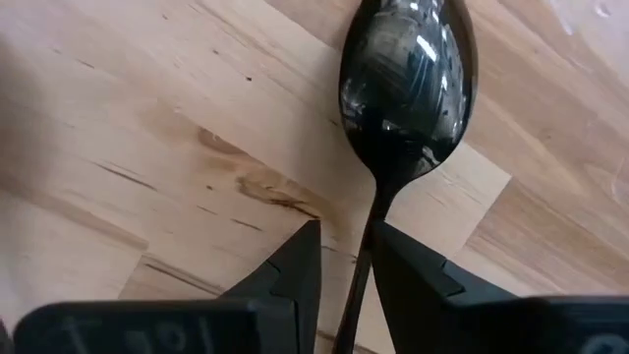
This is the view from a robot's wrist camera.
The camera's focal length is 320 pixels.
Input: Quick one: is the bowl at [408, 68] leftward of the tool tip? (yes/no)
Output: No
